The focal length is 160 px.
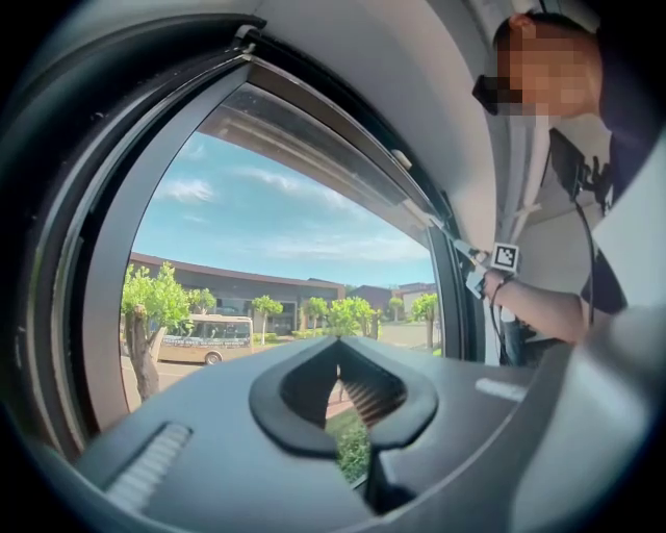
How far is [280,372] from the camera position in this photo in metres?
0.061

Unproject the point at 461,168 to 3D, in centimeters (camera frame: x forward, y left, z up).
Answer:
(45.1, -49.1, 36.8)

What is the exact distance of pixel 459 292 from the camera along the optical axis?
481 mm

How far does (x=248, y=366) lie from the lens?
63mm

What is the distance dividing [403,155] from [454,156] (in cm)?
29.9

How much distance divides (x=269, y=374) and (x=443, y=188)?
2.684 feet

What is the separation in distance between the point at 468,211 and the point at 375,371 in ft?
3.402

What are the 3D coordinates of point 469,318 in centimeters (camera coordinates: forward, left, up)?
(44.5, -48.7, -19.5)

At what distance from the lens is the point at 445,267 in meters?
0.527

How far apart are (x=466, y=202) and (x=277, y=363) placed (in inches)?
38.37

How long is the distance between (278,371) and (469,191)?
0.906 metres

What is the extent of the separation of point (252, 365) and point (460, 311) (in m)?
0.645

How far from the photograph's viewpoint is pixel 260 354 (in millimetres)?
76

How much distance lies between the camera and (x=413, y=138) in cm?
38.0

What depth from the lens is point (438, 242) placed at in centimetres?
56.3

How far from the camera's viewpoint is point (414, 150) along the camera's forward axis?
41.8 centimetres

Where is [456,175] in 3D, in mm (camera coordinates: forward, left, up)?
(490, -493, 356)

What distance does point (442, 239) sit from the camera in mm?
557
